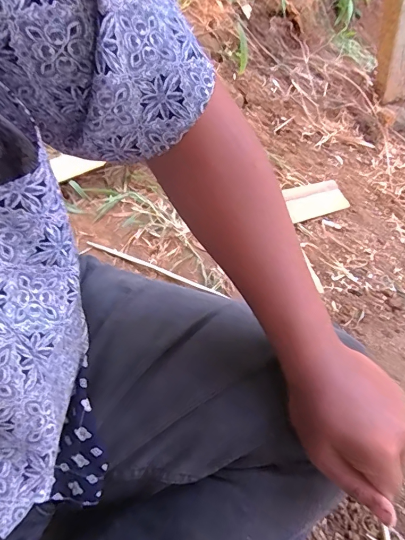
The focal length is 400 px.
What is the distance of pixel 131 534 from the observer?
1.185ft

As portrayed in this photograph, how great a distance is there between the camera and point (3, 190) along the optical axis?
186mm

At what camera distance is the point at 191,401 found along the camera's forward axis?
1.163ft

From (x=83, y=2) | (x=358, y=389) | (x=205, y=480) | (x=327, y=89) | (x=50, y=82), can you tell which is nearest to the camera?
(x=83, y=2)

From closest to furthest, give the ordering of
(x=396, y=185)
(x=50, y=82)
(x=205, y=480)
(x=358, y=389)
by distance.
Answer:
(x=50, y=82) → (x=358, y=389) → (x=205, y=480) → (x=396, y=185)

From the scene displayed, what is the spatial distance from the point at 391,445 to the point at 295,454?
0.272ft

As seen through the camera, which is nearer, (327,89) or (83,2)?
(83,2)

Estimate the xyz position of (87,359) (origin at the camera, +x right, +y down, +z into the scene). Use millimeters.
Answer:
(-98, 77, 369)

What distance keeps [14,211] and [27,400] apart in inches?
4.52

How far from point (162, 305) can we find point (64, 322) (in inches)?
5.81

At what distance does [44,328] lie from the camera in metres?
0.250

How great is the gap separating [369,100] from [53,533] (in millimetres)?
973

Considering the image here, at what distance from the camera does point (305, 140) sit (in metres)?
0.849

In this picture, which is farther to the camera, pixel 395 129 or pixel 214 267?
pixel 395 129

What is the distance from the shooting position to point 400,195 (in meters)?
0.796

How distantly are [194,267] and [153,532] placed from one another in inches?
13.59

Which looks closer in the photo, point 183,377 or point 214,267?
point 183,377

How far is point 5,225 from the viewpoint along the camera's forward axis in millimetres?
204

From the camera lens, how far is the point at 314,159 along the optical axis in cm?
82.2

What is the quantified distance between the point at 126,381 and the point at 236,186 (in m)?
0.197

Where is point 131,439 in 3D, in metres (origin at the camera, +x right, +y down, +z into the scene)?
(-0.058, 0.142, 0.354)

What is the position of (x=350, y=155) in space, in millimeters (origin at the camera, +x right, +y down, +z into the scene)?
(324, -251, 837)

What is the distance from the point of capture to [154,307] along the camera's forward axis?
403 mm
